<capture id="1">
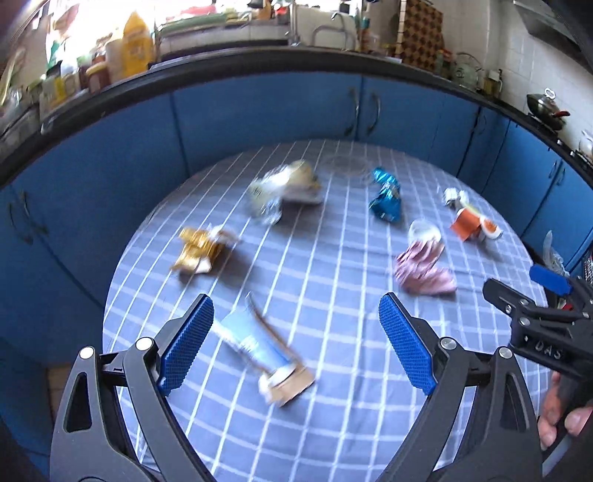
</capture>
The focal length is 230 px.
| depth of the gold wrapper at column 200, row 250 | 208mm |
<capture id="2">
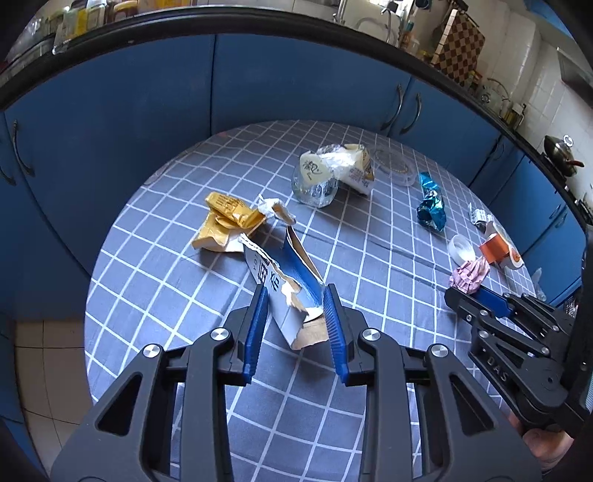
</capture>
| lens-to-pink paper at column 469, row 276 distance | 161mm |
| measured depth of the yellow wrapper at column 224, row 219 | 173mm |
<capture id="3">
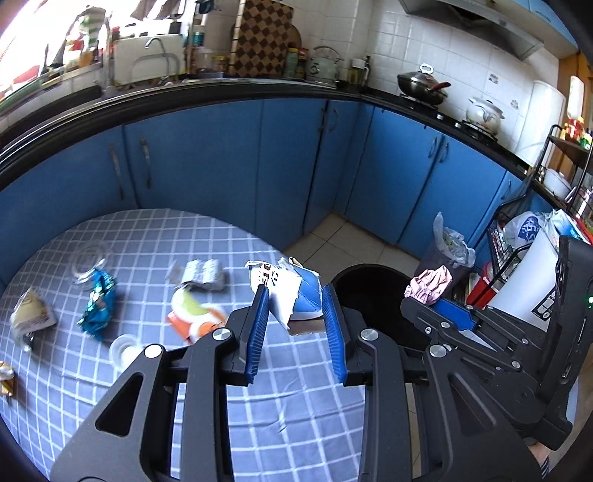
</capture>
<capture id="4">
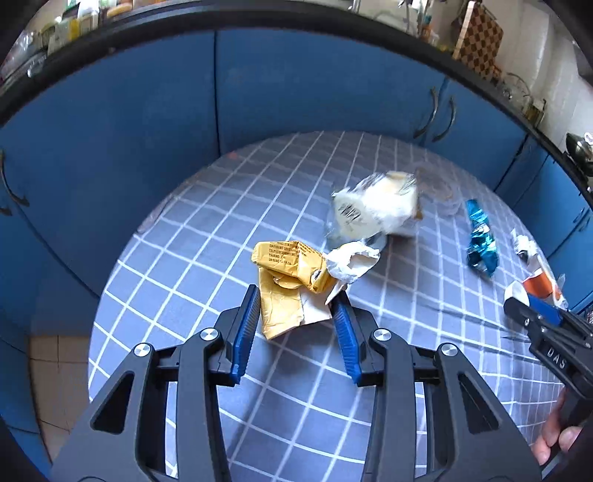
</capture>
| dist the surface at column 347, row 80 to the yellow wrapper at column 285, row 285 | 278mm |
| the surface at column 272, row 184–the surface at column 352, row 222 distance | 94mm |
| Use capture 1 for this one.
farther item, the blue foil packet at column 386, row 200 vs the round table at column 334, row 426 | the blue foil packet |
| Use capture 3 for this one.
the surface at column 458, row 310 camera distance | 144mm |
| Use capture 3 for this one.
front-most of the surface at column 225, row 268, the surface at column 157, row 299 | the surface at column 157, row 299 |
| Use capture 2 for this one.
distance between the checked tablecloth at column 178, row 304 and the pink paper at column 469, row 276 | 237mm |
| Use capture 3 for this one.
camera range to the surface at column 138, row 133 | 318mm |
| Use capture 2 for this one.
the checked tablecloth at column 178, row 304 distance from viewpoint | 134mm |
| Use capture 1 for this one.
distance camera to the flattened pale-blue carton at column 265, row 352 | 157mm |
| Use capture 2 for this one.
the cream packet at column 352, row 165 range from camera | 189mm |
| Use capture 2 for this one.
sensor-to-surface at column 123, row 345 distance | 106mm |
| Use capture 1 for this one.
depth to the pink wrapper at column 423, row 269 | 188mm |
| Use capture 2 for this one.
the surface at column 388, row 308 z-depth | 164mm |
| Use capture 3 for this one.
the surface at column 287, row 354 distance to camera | 203mm |
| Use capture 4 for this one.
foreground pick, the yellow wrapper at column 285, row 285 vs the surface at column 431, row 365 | the surface at column 431, row 365 |
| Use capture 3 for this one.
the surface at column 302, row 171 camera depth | 902mm |
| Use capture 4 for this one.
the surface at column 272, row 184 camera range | 211mm |
